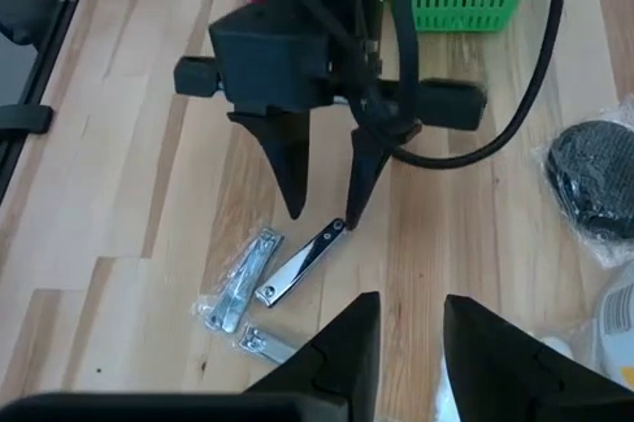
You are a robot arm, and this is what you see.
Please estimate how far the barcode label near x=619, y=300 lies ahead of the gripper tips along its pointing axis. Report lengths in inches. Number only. 4.5
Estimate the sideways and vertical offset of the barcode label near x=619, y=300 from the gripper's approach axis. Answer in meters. right: 0.128, down: 0.062
